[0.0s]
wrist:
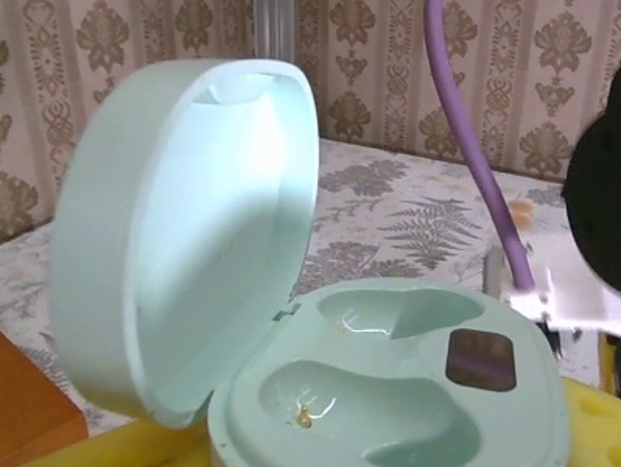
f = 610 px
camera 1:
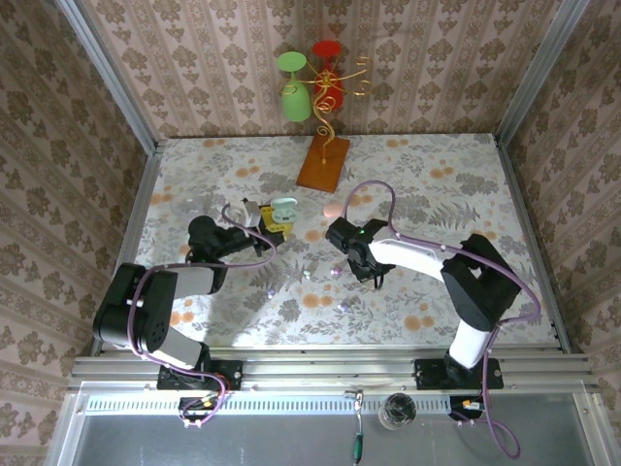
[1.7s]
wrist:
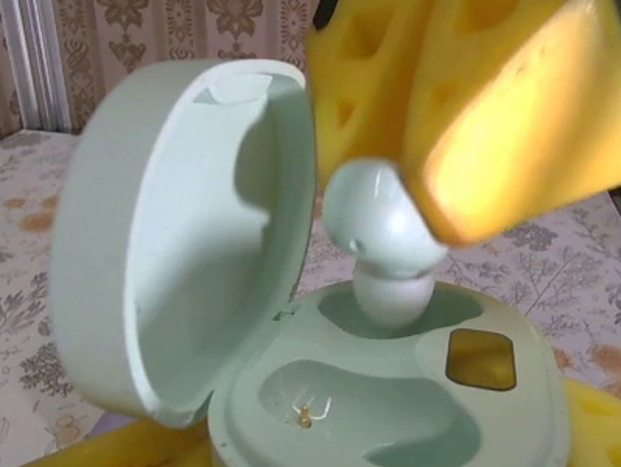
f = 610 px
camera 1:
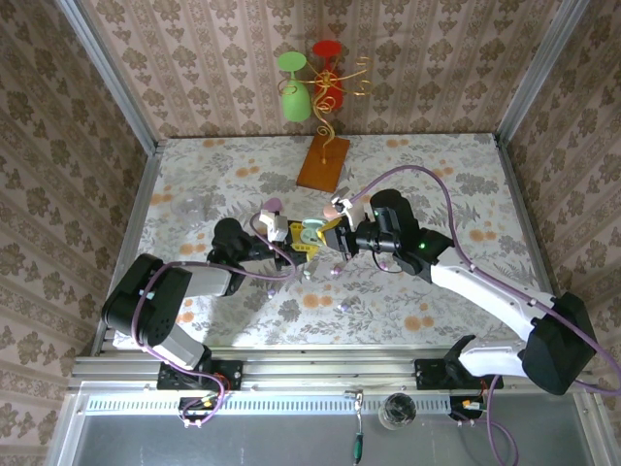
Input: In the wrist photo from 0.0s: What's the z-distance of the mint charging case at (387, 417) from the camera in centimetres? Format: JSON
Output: {"result_cm": 7.0}
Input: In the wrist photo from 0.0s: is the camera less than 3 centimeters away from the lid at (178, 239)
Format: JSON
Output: {"result": false}
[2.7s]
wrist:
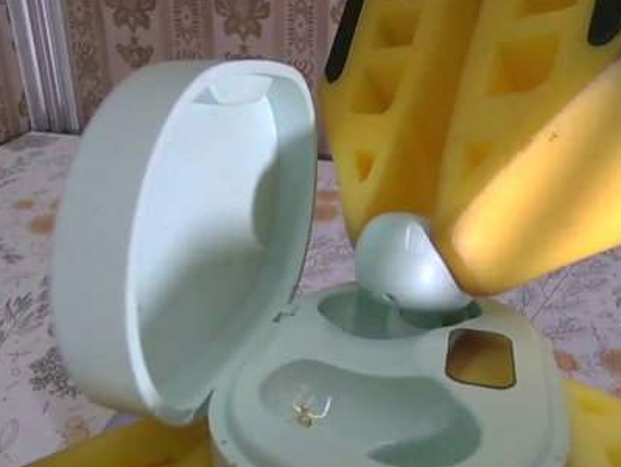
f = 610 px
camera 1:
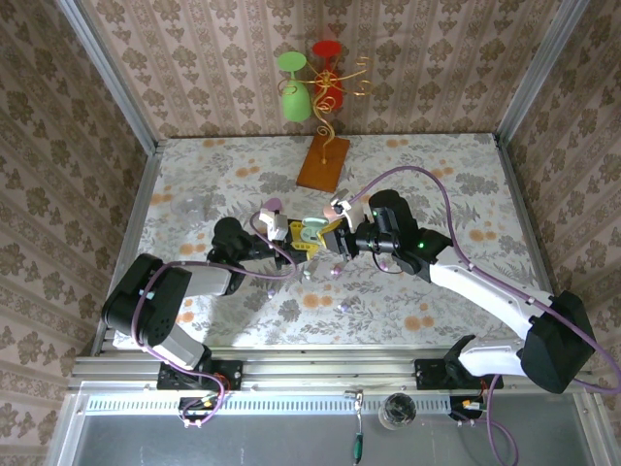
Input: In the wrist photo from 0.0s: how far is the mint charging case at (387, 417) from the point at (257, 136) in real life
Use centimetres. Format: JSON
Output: {"result_cm": 4.4}
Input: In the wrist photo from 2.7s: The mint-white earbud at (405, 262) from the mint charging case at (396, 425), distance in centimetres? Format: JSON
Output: {"result_cm": 2.3}
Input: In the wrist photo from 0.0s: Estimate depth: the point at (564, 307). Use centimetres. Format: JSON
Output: {"result_cm": 23.4}
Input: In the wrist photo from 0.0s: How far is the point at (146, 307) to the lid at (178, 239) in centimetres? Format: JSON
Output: {"result_cm": 1.0}
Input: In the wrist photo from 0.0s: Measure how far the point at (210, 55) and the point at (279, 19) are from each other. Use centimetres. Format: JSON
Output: {"result_cm": 12.5}
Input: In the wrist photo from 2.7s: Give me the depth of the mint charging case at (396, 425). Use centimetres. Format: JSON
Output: {"result_cm": 6.7}
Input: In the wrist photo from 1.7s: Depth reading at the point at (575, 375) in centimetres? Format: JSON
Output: {"result_cm": 38.0}
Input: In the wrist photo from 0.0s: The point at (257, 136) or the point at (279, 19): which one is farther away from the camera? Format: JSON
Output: {"result": "point at (279, 19)"}
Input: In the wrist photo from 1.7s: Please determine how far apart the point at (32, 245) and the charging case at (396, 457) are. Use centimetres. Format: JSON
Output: {"result_cm": 52.6}
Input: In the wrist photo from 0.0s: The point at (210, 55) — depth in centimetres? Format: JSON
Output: {"result_cm": 78.6}
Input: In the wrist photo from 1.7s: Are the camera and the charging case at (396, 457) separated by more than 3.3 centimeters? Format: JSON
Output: {"result": true}
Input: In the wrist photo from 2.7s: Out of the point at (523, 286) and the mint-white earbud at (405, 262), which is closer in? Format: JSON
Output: {"result": "mint-white earbud at (405, 262)"}
